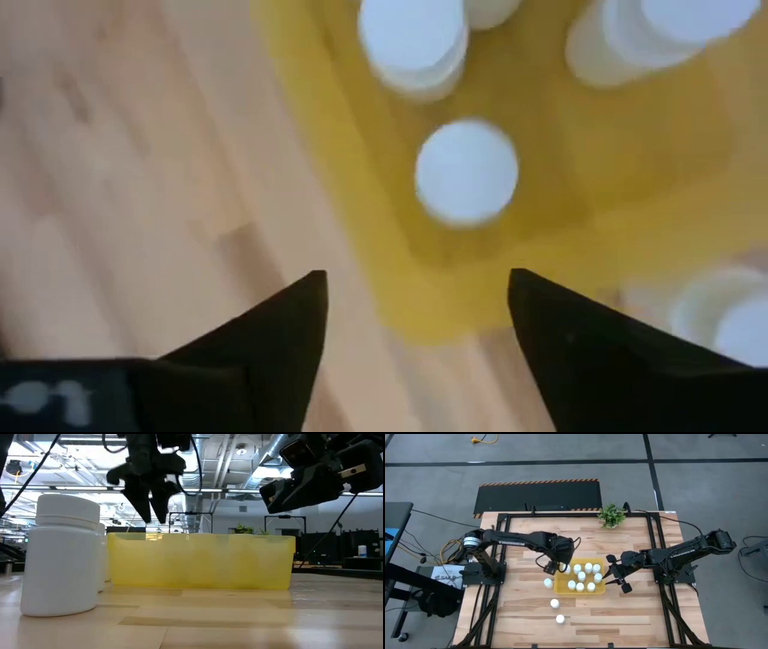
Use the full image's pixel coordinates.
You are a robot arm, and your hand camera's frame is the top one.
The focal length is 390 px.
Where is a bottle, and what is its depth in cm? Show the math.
Location: (466, 172)
Edges: (467, 119), (467, 225)
Apparent size = 225 - 119 = 106 px
Actual size ≈ 3.7 cm
Depth = focal length · actual size / apparent size = 390 · 3.7 / 106 = 13.6 cm
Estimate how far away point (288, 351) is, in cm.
7.5
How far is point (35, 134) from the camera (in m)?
0.246
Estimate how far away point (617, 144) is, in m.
0.191
